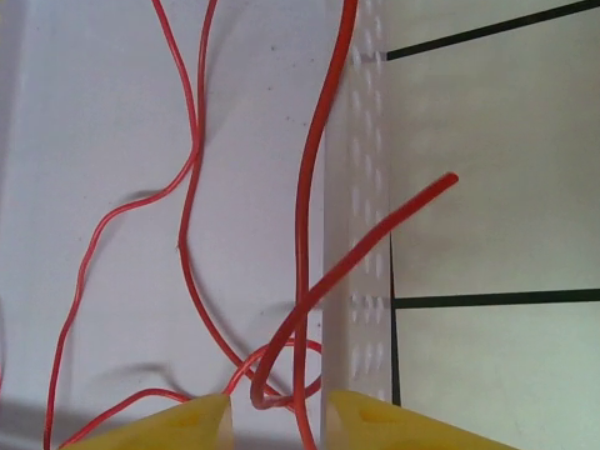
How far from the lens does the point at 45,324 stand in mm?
251

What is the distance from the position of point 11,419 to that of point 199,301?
0.133 meters

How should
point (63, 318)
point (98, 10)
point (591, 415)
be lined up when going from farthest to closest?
point (98, 10), point (63, 318), point (591, 415)

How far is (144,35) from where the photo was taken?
0.260 meters

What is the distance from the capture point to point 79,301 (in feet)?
0.800

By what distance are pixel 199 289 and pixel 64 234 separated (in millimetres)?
95

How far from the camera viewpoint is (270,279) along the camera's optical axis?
203 millimetres

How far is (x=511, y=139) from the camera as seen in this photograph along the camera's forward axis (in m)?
0.178

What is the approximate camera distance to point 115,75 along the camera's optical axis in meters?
0.264

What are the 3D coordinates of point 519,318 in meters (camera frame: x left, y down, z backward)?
(-0.072, 0.031, -0.166)

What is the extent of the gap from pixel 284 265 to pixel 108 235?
0.332 feet

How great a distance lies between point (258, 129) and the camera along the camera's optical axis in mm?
220

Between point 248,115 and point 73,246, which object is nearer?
point 248,115

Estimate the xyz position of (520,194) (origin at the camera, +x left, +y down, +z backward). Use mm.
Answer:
(-75, -10, -173)

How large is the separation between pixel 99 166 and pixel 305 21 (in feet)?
0.423

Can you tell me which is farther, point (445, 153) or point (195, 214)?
point (195, 214)

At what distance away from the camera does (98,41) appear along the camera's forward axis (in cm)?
27.5

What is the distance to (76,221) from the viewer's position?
0.840 ft

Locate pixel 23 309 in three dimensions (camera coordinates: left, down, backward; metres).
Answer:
(0.152, 0.046, -0.260)

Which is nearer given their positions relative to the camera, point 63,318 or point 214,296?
point 214,296

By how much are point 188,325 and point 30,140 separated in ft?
0.527

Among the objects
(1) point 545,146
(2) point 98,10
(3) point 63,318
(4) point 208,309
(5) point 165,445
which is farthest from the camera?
(2) point 98,10

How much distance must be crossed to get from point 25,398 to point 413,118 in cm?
23.5
